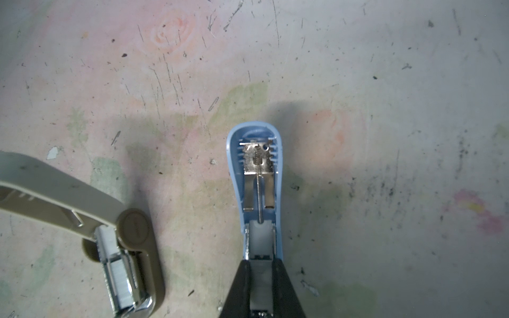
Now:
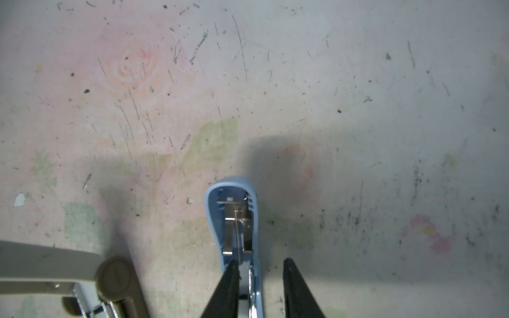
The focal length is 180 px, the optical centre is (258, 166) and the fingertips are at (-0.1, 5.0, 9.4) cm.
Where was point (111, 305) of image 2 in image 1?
[128, 255]
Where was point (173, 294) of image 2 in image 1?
[189, 255]
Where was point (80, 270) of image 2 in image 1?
[104, 210]
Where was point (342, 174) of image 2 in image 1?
[376, 142]
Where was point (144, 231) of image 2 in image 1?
[165, 189]
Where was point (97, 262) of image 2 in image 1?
[120, 209]
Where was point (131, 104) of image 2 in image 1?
[164, 67]
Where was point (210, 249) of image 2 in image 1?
[230, 211]
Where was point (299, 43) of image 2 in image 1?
[334, 11]
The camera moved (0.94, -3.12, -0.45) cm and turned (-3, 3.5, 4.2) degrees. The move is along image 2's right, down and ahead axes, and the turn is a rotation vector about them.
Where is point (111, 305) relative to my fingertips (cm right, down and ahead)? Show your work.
Same point in image 1: (128, 255)
Lens distortion: small
Without the rotation = (128, 255) rotated by (3, -3.5, -4.2) degrees = (121, 257)
Disparity in y = 257 - 305 = -48 px
Pixels from centre = 257 - 166 = 91 px
Depth = (focal length × move down - pixels from centre × move ahead) / disparity = (180 × (-3.12) - 91 × (-0.45)) / (-48) = (-561.6 - (-40.95)) / (-48) = -520.65 / (-48) = 10.8 cm
Right of the camera ≈ -8.9 cm
Down from the camera ≈ 7.8 cm
From the fingertips = (right, down, depth) - fingertips = (-8.9, 7.8, 10.8) - (-0.1, 5.0, 9.4) = (-8.8, 2.8, 1.4) cm
Between the fingers? no
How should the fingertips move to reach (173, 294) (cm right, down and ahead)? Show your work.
Same point in image 1: (189, 255)
Lens distortion: small
Without the rotation = (189, 255) rotated by (3, -3.5, -4.2) degrees = (184, 251)
Disparity in y = 251 - 294 = -43 px
Pixels from centre = 251 - 166 = 85 px
Depth = (focal length × move down - pixels from centre × move ahead) / disparity = (180 × (-3.12) - 85 × (-0.45)) / (-43) = (-561.6 - (-38.25)) / (-43) = -523.35 / (-43) = 12.2 cm
Right of the camera ≈ -5.8 cm
Down from the camera ≈ 8.1 cm
From the fingertips = (right, down, depth) - fingertips = (-5.8, 8.1, 12.2) - (-0.1, 5.0, 9.4) = (-5.7, 3.1, 2.8) cm
Between the fingers? no
